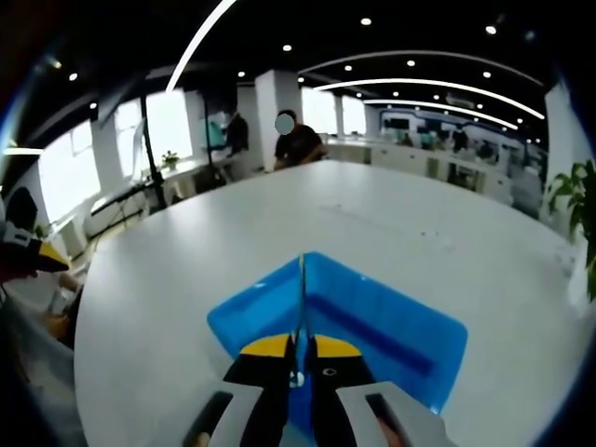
For pixel 410,191 and the open container at pixel 391,336, how much farther from the camera is the first? (Unit: centimeters) No need to be exact.
I'd say 39 cm.
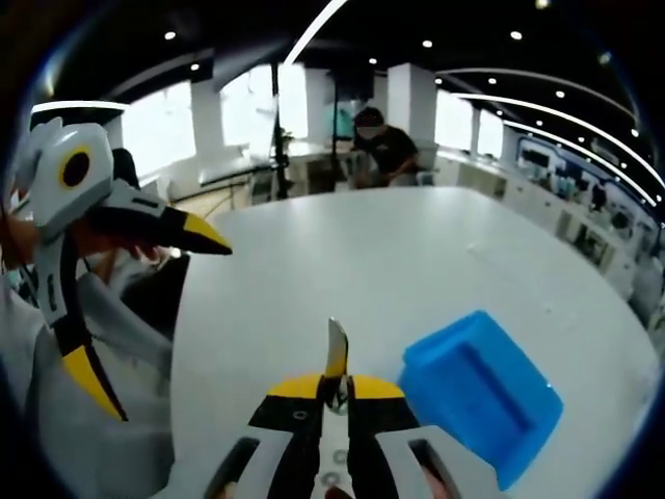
For pixel 344,146 and the container at pixel 478,390, how much farther from the camera is the first? (Unit: centimeters) No need to be exact.
I'd say 192 cm.
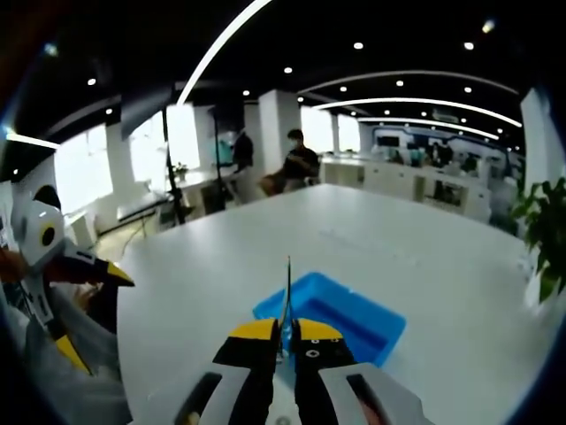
For pixel 293,113 and pixel 326,329, how much farther from the camera is the first? (Unit: centimeters) No need to be exact.
I'd say 348 cm.
